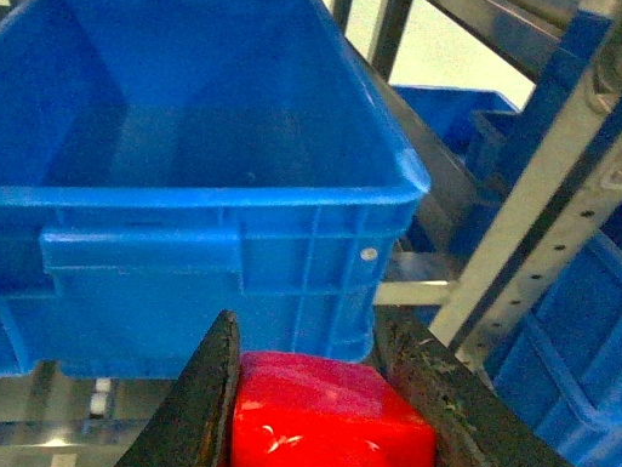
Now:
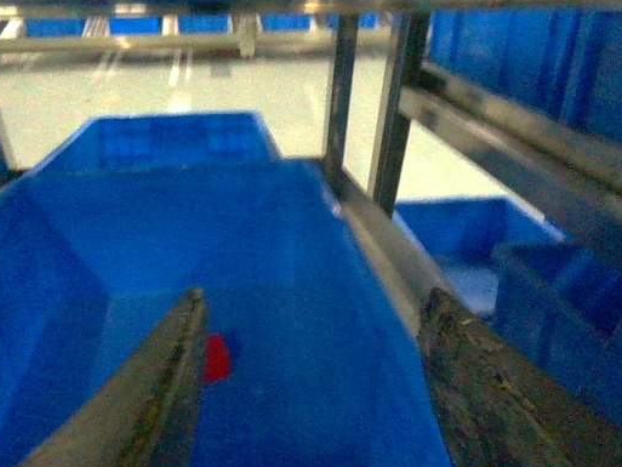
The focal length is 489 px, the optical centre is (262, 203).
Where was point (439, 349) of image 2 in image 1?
on the gripper
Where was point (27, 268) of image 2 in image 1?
[61, 59]
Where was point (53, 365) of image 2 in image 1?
[82, 144]
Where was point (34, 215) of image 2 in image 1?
[66, 15]
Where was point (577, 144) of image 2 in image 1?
out of view
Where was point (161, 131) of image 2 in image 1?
out of view
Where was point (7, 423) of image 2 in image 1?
[47, 173]
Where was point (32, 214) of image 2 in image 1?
[64, 13]
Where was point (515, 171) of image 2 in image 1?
[498, 23]
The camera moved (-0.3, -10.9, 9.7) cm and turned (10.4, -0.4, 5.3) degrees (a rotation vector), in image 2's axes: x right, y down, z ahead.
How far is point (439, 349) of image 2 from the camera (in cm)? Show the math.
Same point in image 1: it moves with the camera, so can't triangulate
Depth by eye ≈ 8.6 cm
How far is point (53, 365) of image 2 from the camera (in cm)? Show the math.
Same point in image 1: (82, 144)
Lens distortion: small
Corrected for the turn = (82, 144) rotated by (-10.4, 0.4, -5.3) degrees = (86, 250)
Parallax in y = 250 - 365 = -115 px
Pixels from centre = 250 - 203 = 47 px
Depth = (focal length * move down - pixels from centre * move ahead) / parallax = (489 * (-10.9) - 47 * 9.7) / (-115) = (-5330.1 - 455.9) / (-115) = -5786 / (-115) = 50.3 cm
